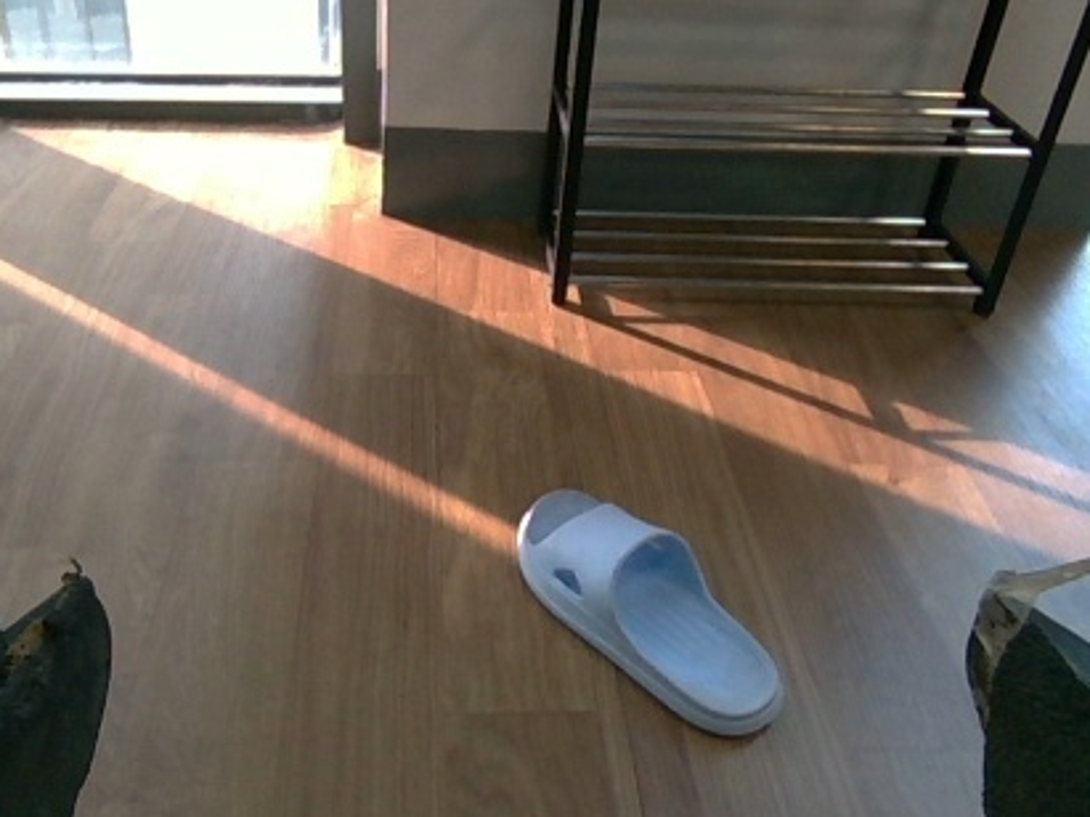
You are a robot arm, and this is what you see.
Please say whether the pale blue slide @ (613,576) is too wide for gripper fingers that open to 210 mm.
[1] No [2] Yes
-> [1] No
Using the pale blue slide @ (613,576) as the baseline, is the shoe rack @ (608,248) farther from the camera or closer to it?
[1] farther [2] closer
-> [1] farther
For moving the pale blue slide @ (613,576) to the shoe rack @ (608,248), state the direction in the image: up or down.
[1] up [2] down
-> [1] up
